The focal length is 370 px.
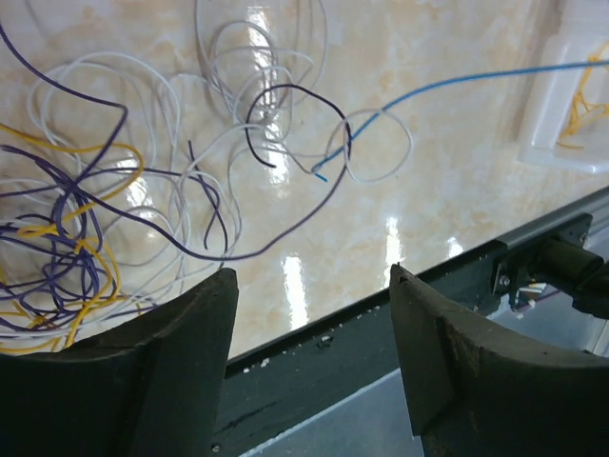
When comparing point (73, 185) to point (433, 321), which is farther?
point (73, 185)

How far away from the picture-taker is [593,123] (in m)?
0.43

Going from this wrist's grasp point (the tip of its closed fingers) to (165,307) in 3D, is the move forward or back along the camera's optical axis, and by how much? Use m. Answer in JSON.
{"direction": "back", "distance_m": 0.049}

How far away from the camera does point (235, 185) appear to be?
259 millimetres

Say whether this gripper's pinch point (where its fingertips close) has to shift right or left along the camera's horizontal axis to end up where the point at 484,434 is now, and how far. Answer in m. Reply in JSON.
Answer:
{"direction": "right", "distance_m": 0.032}

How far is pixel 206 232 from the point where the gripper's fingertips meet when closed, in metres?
0.14

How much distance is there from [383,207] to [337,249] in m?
0.06

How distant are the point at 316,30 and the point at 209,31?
6.9 cm

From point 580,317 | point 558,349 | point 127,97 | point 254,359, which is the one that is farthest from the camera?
point 580,317

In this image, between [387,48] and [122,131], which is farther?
[387,48]

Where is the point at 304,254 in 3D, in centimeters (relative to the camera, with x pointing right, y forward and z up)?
(-0.5, 31.8, -2.2)

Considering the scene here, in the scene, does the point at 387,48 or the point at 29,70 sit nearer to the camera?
the point at 29,70

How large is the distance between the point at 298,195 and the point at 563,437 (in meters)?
0.25

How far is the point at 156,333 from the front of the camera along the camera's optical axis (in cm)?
8.2

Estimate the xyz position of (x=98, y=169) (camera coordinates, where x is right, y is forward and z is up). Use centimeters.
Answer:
(-12.2, 21.3, 3.4)

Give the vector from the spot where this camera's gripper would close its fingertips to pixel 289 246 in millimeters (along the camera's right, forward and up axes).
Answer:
(-17, 157, 5)

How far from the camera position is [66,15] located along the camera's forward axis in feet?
0.58

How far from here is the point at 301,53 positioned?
240mm

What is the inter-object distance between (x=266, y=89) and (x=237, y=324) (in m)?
0.19

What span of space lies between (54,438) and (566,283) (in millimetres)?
547

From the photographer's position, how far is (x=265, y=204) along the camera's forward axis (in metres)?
0.28

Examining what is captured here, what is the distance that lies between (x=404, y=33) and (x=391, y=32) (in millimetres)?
12

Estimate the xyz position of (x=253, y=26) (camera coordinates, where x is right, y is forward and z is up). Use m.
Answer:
(-0.033, 0.219, 0.121)

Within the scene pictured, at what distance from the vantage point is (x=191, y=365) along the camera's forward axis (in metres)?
0.10

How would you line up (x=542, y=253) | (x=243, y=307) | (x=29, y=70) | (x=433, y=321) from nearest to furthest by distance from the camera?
(x=433, y=321) < (x=29, y=70) < (x=243, y=307) < (x=542, y=253)

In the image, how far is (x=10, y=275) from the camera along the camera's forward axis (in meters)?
0.22

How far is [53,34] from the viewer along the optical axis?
178 mm
